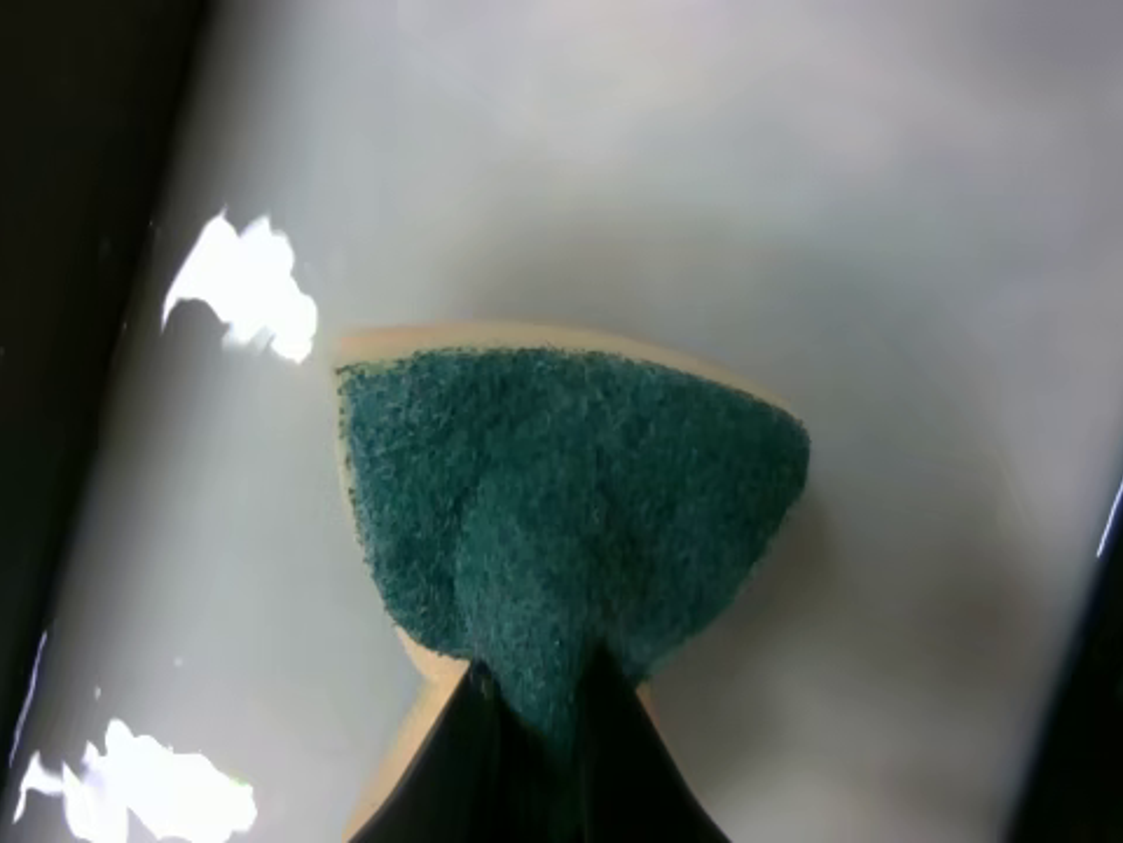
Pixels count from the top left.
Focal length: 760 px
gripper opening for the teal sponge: 5.2 cm
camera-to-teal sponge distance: 9.3 cm
